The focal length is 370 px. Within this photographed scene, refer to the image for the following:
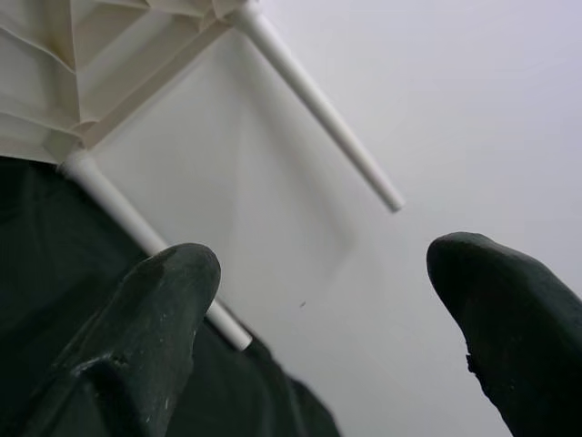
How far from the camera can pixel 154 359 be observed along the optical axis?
64 millimetres

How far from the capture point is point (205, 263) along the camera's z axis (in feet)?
0.302

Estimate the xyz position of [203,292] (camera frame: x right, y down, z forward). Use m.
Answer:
(-0.022, 0.020, 0.093)

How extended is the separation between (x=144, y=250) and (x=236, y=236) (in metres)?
0.148

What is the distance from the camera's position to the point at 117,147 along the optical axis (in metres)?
0.570

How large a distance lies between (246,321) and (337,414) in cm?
25.3

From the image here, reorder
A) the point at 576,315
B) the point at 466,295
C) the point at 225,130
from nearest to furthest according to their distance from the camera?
the point at 576,315 → the point at 466,295 → the point at 225,130

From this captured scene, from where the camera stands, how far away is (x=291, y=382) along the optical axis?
0.662m

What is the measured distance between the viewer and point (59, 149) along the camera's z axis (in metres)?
0.490

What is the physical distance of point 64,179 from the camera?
522 mm

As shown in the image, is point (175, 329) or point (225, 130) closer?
point (175, 329)

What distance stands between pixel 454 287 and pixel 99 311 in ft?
0.261

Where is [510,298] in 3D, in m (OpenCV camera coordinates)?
(0.042, 0.017, 0.070)

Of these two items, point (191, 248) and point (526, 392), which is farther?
point (191, 248)

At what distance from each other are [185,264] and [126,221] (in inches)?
19.90

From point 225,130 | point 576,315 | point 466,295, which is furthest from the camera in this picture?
point 225,130

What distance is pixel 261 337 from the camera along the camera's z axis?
2.138 ft

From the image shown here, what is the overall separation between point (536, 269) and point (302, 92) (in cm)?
49.0

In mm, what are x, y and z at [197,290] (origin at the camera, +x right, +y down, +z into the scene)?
(-22, 19, 88)

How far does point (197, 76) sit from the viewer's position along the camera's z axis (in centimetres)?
57.0

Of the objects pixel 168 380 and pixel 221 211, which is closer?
pixel 168 380

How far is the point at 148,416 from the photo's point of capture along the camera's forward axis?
6.2 cm
